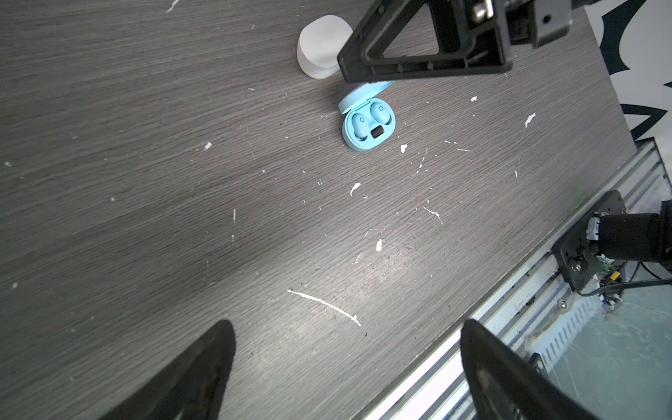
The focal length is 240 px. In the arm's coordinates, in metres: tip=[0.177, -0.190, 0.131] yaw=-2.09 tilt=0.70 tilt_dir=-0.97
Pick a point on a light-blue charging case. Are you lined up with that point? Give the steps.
Light-blue charging case: at (358, 101)
Where the gripper would land, going straight down: (294, 284)
Error right in the image ≈ 0.048 m
Error up in the image ≈ 0.153 m
Image right, in the arm's axes = (cos(yaw), sin(yaw)) = (cos(-2.09), sin(-2.09)) = (-0.496, -0.868)
Image up, in the arm's axes = (-sin(yaw), cos(yaw)) = (0.868, -0.496)
Move = error right × image right + error up × image up = 0.048 × (-0.496, -0.868) + 0.153 × (0.868, -0.496) = (0.109, -0.118) m
New position = tip + move = (0.177, -0.190) + (0.109, -0.118) = (0.286, -0.308) m
Length of the move = √(0.109² + (-0.118)²) = 0.161 m
Lined up (within 0.02 m)? 0.161 ≥ 0.02, so no
